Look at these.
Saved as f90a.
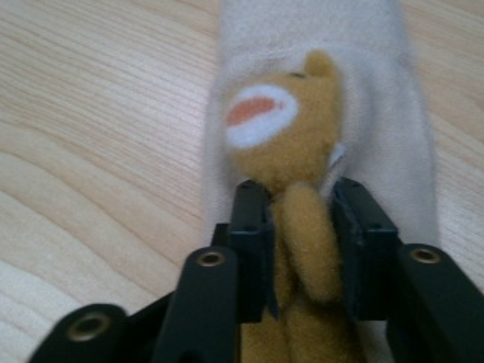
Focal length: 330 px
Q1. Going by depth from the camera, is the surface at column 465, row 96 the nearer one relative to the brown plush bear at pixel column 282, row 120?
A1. Nope.

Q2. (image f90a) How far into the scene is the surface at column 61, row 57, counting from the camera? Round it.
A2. 15 centimetres.

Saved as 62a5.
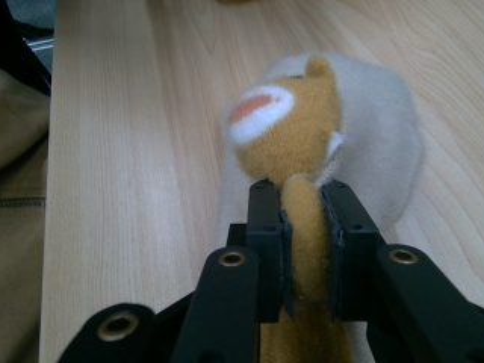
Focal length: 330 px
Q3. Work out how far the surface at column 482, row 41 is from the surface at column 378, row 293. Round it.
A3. 26 centimetres.

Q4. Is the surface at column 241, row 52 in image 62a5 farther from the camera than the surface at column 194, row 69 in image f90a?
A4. Yep.

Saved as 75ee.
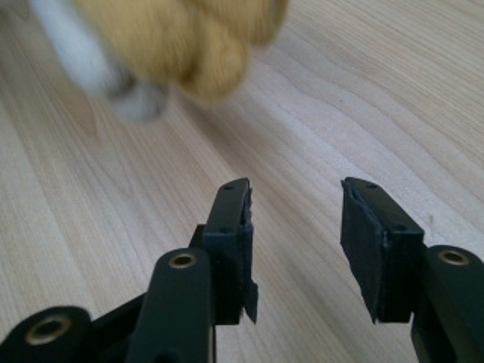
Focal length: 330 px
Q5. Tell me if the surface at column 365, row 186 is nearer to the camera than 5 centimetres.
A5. Nope.

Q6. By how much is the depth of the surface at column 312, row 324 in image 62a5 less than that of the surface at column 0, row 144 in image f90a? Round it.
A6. 5 centimetres.

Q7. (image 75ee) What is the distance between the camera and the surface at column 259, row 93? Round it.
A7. 19 centimetres.

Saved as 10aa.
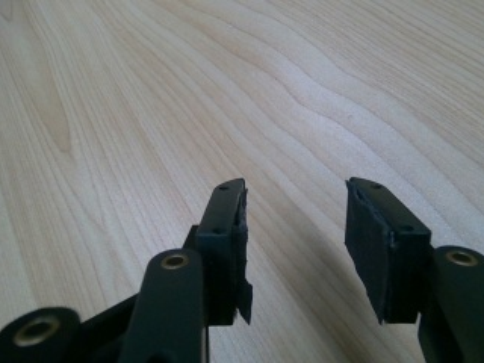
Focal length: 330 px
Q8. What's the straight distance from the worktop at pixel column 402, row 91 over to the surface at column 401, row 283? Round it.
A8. 11 centimetres.

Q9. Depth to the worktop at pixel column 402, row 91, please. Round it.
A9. 14 centimetres.

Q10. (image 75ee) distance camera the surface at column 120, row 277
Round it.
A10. 16 centimetres.

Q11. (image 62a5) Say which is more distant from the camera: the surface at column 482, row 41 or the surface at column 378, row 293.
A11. The surface at column 482, row 41.

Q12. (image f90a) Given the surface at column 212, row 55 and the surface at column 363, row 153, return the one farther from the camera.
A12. The surface at column 212, row 55.

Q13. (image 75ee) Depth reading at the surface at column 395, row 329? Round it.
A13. 12 centimetres.

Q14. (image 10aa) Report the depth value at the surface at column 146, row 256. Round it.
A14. 14 centimetres.

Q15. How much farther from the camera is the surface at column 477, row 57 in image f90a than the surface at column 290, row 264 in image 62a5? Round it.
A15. 5 centimetres.

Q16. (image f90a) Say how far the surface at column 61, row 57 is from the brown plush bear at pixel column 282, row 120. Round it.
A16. 12 centimetres.

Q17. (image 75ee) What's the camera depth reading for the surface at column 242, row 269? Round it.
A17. 7 centimetres.

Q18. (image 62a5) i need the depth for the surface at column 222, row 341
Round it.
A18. 5 centimetres.

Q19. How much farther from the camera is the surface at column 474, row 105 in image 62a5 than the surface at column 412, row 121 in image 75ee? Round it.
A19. 5 centimetres.

